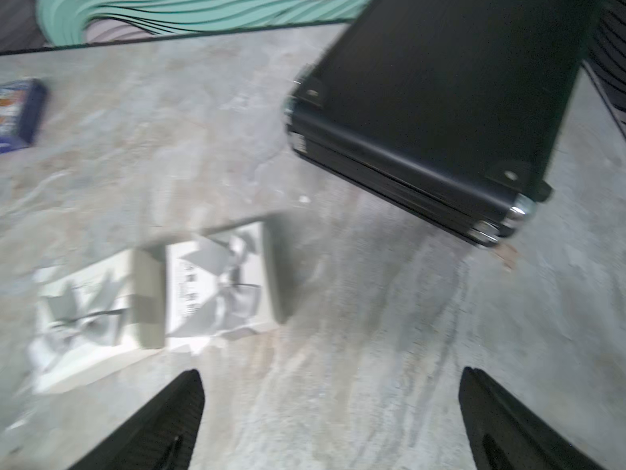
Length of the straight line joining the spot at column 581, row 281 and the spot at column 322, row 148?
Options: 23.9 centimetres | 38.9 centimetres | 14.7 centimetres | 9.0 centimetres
23.9 centimetres
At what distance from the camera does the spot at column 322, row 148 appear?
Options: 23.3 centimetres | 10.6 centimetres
23.3 centimetres
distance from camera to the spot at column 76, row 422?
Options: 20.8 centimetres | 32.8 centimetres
20.8 centimetres
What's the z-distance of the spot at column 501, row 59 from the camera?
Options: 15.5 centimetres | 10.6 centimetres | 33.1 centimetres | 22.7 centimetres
22.7 centimetres
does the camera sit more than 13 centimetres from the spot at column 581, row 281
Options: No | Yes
Yes
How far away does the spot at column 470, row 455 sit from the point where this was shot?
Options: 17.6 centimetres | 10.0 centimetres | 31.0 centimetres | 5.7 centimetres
17.6 centimetres
